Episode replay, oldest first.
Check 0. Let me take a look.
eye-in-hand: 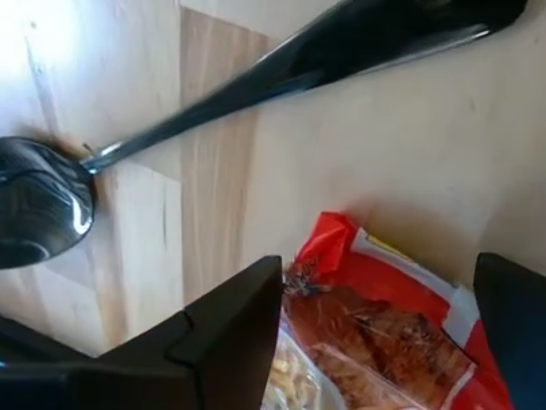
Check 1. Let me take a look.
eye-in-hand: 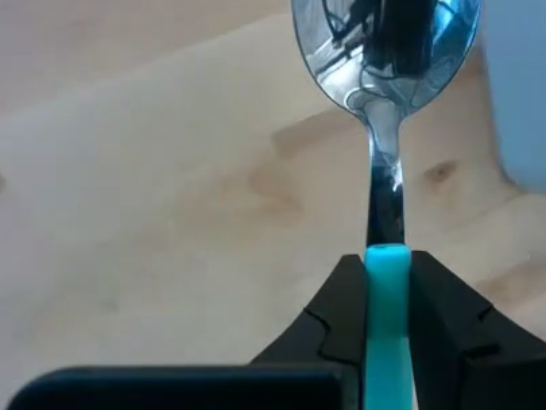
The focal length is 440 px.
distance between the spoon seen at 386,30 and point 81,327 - 16 cm.
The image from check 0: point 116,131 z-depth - 13 cm.
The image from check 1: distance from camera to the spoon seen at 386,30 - 9 cm.
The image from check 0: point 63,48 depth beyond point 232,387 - 5 cm.
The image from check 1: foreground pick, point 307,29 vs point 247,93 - Point 307,29.
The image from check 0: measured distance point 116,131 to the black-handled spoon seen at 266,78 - 6 cm.
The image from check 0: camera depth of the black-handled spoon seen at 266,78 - 10 cm.
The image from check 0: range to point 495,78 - 8 cm.
